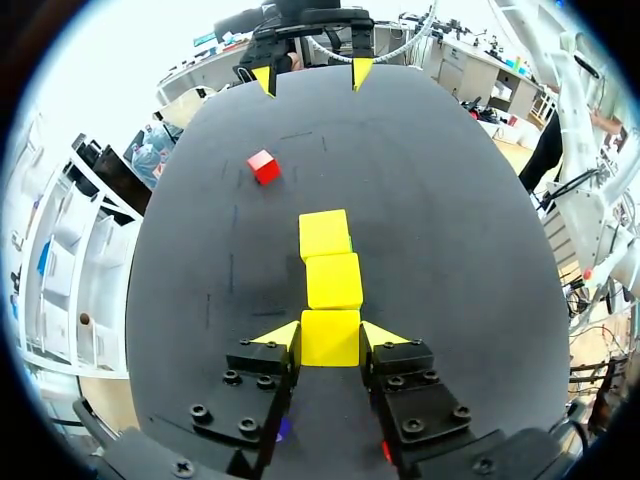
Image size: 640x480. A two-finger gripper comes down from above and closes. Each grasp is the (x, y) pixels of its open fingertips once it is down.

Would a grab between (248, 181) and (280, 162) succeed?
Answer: Yes

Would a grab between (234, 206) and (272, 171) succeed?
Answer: No

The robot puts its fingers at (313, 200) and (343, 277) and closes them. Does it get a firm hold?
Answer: No

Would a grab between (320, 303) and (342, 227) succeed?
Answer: No

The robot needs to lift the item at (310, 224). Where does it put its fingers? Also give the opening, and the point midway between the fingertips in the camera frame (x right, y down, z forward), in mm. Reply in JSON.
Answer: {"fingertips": [[295, 276], [370, 264]], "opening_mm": 55, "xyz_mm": [2, 19, 149]}

